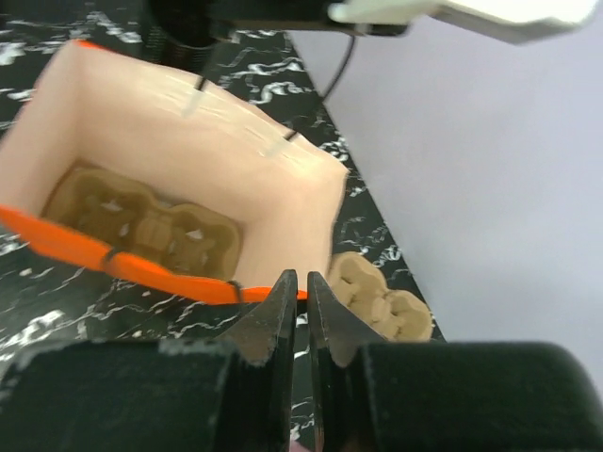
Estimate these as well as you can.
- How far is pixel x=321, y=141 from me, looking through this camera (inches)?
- 25.3 inches
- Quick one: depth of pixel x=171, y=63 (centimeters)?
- 42.4 centimeters
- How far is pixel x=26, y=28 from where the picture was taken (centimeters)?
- 44.0 centimeters
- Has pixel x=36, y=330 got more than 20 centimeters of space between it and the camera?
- yes
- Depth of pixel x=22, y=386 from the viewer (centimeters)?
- 3.2 centimeters
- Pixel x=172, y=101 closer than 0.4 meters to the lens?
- yes
